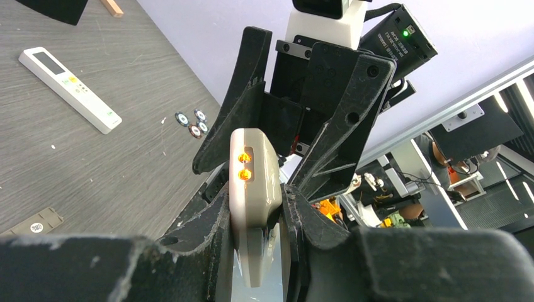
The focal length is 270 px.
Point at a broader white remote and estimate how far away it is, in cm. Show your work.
Position in the image: (36, 58)
Endpoints: (62, 97), (78, 79)
Size in the image = sqrt((78 - 62)^2 + (97 - 79)^2) = 24 px
True size: about 3.7 cm
Depth = focal length * true size / size in the image = 270 * 3.7 / 24 = 41.6 cm
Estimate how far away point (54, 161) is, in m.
0.34
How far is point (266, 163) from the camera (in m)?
0.11
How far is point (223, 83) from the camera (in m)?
0.84
